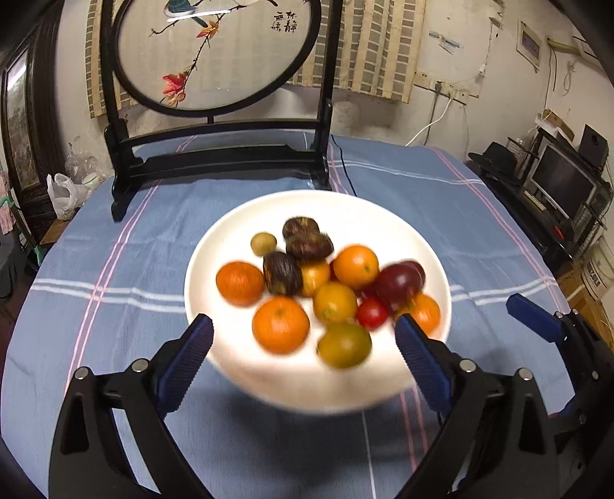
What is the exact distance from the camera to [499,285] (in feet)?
0.828

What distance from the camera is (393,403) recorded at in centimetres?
15.8

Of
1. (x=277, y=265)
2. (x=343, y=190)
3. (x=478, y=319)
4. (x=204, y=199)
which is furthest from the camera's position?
(x=343, y=190)

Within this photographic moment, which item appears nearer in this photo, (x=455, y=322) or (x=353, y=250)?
(x=353, y=250)

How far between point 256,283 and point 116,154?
331 mm

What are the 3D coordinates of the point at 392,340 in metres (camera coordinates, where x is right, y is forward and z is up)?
(0.080, 0.193, -0.080)

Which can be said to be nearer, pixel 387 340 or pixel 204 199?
pixel 387 340

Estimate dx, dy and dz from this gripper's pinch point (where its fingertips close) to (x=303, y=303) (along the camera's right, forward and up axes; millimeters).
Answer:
(0, 87, -13)

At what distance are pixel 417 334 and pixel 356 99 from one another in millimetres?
1058

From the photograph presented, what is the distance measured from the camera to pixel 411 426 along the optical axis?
0.467 feet

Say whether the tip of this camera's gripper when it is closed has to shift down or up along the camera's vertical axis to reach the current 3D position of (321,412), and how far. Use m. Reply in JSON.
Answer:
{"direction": "down", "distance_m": 0.068}

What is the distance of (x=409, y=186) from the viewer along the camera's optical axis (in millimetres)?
410

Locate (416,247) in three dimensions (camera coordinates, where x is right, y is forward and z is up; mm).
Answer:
(131, 251, 7)

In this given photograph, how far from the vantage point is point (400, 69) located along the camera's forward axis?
0.653m

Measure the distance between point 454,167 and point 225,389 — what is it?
2.220 feet

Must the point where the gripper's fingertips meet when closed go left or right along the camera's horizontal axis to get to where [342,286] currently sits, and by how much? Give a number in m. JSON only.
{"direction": "right", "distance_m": 0.033}

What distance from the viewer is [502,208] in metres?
0.390

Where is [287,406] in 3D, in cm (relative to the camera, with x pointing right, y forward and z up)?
(-1.0, 12.8, -9.9)

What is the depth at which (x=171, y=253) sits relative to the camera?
0.251 m

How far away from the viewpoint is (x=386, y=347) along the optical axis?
0.617ft

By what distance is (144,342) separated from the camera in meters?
0.173

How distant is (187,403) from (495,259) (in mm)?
442

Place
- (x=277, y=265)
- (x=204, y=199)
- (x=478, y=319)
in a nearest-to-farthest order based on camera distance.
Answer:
(x=277, y=265) < (x=478, y=319) < (x=204, y=199)

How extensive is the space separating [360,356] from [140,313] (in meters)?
0.212

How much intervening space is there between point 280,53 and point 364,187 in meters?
0.261

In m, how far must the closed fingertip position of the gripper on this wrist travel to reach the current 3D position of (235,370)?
0.071
